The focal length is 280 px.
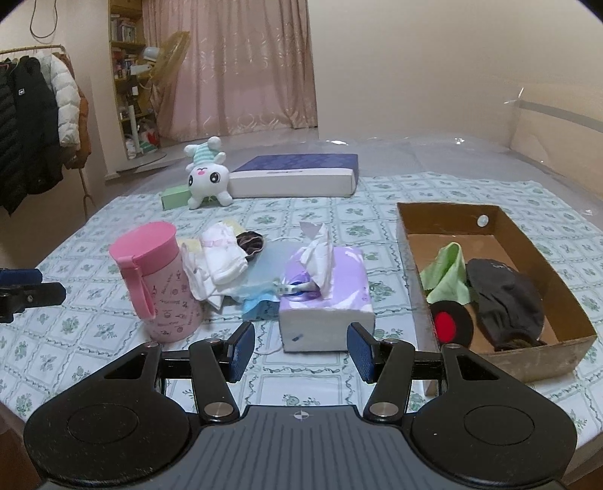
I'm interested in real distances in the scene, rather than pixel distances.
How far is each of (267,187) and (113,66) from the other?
1.96 metres

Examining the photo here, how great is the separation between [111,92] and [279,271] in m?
2.12

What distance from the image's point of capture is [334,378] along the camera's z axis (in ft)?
0.91

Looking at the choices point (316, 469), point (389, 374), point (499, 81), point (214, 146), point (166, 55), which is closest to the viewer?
point (316, 469)

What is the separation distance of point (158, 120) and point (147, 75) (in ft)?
2.11

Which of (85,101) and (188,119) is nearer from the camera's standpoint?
(85,101)

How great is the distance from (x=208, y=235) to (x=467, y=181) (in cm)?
78.4

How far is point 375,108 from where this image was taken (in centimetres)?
132.9

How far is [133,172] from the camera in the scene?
1.57 metres

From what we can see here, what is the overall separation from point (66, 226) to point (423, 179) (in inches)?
75.54

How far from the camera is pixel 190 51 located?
1.76 metres

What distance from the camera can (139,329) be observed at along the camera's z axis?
14.17 inches

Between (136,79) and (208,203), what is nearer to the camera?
(208,203)

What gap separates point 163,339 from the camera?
0.34m

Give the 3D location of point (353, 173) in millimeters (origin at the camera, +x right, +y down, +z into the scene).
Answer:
(136, -225, 700)

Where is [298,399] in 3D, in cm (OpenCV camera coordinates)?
(-0.3, 14.1, 25.9)

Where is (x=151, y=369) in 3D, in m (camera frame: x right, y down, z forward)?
(-0.047, 0.035, 0.075)

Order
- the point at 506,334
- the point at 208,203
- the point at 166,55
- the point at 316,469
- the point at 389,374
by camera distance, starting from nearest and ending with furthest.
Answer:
1. the point at 316,469
2. the point at 389,374
3. the point at 506,334
4. the point at 208,203
5. the point at 166,55

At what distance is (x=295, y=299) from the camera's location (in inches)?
11.44

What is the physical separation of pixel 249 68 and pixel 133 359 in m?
2.39

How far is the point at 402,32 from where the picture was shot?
1078mm

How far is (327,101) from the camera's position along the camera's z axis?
4.385 feet

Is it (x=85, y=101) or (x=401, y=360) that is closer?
(x=401, y=360)
